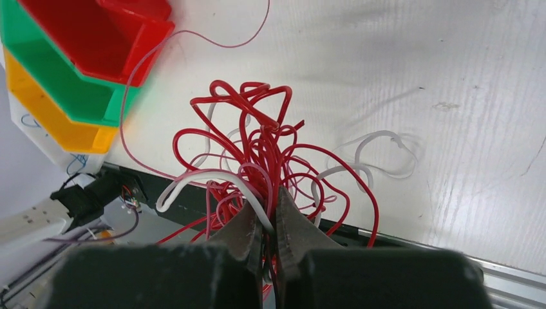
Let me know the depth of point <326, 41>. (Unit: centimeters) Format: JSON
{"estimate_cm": 24.8}

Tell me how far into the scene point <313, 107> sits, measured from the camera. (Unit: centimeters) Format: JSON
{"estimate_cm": 29.1}

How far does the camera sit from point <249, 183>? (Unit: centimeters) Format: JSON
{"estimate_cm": 12.1}

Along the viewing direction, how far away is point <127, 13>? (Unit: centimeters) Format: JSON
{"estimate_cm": 26.5}

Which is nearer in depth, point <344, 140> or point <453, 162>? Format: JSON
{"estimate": "point <453, 162>"}

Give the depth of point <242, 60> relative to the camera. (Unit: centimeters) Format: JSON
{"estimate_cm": 30.3}

